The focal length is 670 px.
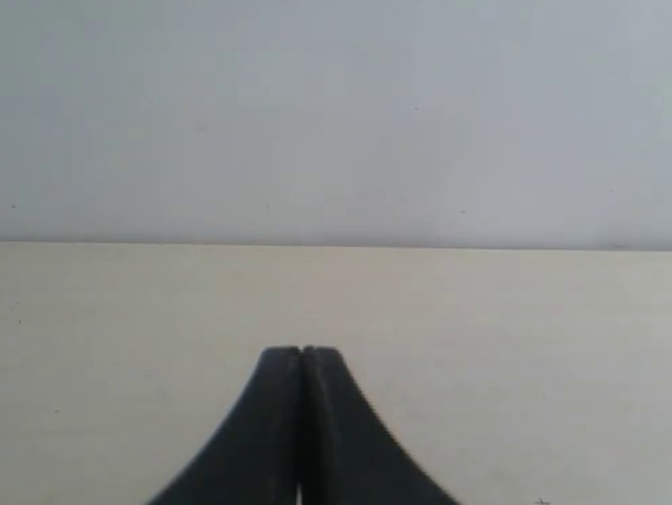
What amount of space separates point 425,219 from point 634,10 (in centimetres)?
33.2

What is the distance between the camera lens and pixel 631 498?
0.461 meters

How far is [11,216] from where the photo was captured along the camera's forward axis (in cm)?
65.7

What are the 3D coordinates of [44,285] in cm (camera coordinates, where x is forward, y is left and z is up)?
(59.0, 26.0, -3.0)

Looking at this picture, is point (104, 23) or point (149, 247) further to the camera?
point (149, 247)

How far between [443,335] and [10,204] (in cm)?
43.9

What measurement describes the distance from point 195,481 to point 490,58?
0.739m

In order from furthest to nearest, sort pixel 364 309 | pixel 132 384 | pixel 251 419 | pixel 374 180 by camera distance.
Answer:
pixel 374 180 → pixel 364 309 → pixel 132 384 → pixel 251 419

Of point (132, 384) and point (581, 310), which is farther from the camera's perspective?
point (581, 310)

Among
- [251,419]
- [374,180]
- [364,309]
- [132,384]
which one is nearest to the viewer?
[251,419]

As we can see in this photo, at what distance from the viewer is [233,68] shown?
661 mm

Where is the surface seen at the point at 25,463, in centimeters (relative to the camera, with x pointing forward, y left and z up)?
(40.0, 18.5, -12.5)

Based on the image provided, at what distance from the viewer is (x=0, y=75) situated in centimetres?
59.6

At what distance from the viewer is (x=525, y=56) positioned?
762mm

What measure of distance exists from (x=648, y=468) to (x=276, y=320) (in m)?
0.304

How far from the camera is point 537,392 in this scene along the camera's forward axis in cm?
55.9

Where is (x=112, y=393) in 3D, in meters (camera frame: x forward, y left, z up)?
(0.471, 0.157, -0.099)

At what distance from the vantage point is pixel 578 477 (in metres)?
0.472

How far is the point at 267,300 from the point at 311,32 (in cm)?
27.4

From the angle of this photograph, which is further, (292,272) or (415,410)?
(292,272)

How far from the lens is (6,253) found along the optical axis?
24.99 inches

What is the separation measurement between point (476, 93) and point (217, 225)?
1.077 feet

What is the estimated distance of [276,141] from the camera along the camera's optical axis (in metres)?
0.713
